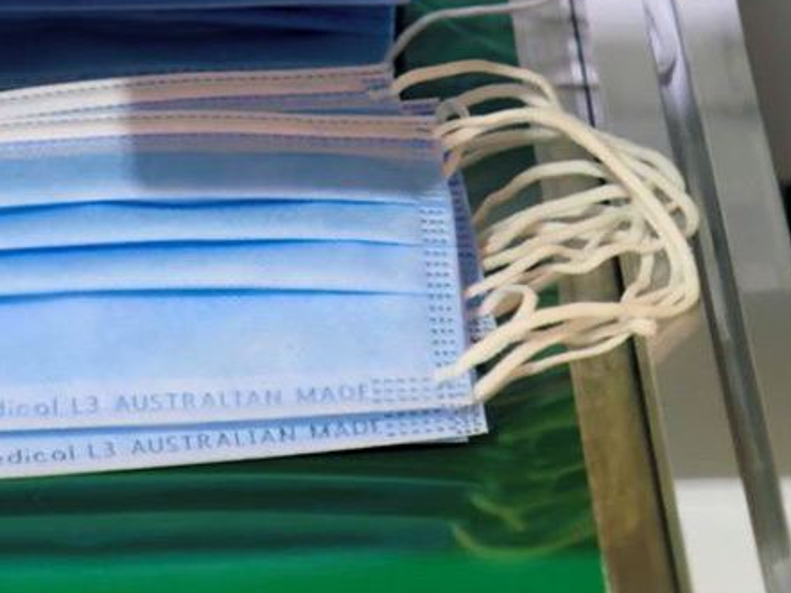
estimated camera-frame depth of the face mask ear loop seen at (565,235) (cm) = 83
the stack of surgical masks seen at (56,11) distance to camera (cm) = 90
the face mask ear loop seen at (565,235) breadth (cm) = 6
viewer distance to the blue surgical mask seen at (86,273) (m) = 0.81
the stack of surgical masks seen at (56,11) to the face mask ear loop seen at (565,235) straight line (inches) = 6
